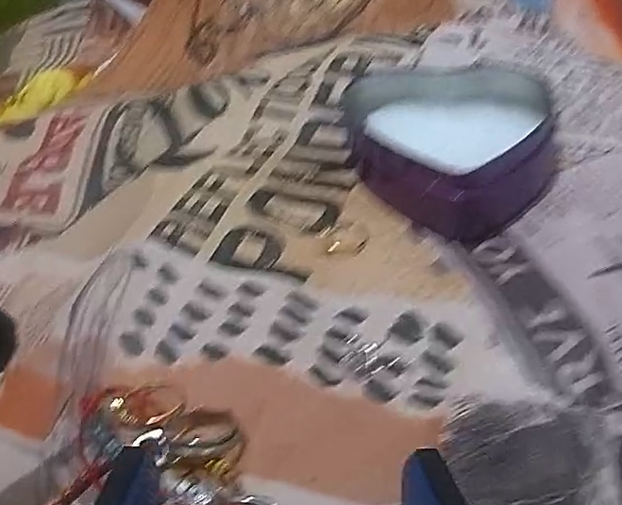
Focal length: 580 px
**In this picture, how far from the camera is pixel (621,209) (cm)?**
23 cm

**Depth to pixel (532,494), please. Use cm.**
13 cm

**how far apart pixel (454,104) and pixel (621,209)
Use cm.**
9 cm

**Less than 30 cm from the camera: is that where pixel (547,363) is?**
yes

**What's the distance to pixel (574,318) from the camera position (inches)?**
7 in

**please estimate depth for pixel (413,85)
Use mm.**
284 mm

